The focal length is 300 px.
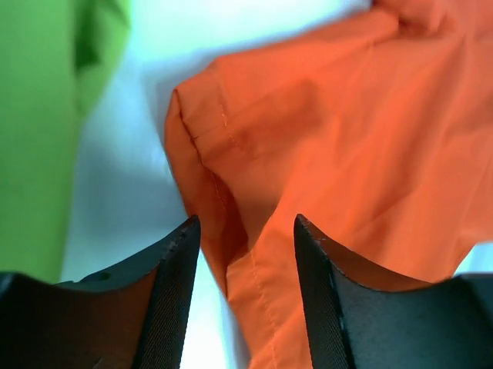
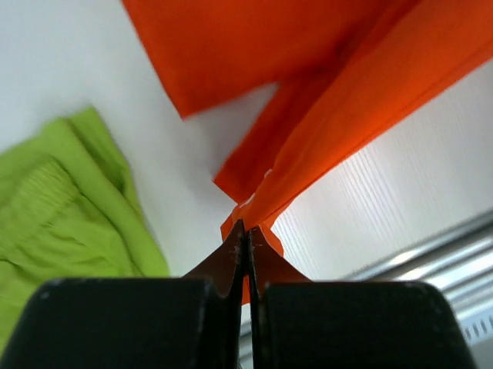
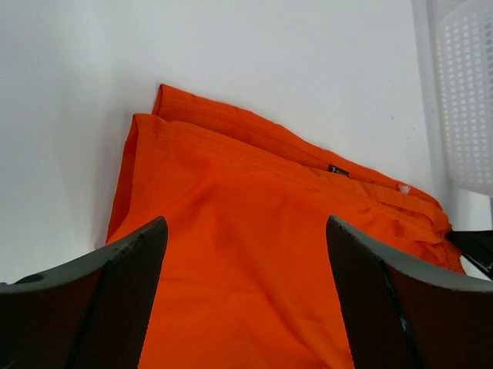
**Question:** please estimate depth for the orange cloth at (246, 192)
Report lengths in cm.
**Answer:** Relative to the camera, the orange cloth at (246, 192) sits at a depth of 27.5 cm.

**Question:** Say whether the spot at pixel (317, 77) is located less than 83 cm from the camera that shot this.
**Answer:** yep

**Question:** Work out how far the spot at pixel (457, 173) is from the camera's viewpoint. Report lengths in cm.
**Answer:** The spot at pixel (457, 173) appears at a camera distance of 49.6 cm.

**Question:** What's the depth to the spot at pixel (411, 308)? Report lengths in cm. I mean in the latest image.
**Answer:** The camera's distance to the spot at pixel (411, 308) comes out to 7.1 cm.

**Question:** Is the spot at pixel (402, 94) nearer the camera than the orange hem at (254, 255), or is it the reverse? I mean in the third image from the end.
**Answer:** Between the spot at pixel (402, 94) and the orange hem at (254, 255), the one that comes first in depth is the orange hem at (254, 255).

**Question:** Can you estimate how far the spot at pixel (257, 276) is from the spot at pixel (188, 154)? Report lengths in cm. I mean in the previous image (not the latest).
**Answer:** A straight line from the spot at pixel (188, 154) to the spot at pixel (257, 276) would be 28.7 cm long.

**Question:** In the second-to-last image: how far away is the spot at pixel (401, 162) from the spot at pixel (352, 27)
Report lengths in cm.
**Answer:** Between the spot at pixel (352, 27) and the spot at pixel (401, 162), the distance is 16.4 cm.

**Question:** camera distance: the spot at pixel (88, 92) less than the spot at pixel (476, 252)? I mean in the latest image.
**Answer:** yep

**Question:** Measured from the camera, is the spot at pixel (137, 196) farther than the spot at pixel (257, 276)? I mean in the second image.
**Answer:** yep

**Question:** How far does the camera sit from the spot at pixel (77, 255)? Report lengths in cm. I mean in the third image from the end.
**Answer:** The spot at pixel (77, 255) lies at roughly 12.3 cm from the camera.

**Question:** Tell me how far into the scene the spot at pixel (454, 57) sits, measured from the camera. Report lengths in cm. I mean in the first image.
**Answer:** Relative to the camera, the spot at pixel (454, 57) sits at a depth of 25.6 cm.

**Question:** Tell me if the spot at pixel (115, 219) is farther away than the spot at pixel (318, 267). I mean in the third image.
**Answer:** nope

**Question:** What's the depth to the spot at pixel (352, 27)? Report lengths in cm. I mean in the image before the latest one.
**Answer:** The depth at the spot at pixel (352, 27) is 30.1 cm.

